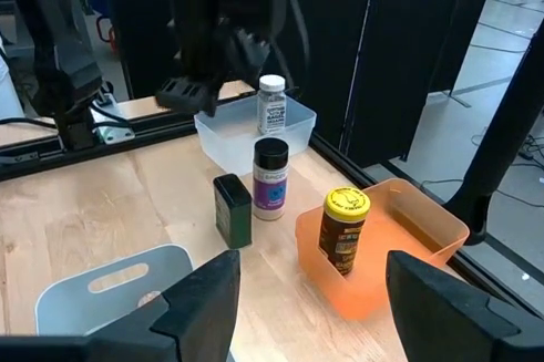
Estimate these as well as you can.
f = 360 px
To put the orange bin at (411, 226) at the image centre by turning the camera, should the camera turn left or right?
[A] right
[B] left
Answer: [A] right
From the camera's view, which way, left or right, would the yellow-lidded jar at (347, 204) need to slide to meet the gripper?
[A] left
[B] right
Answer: [A] left
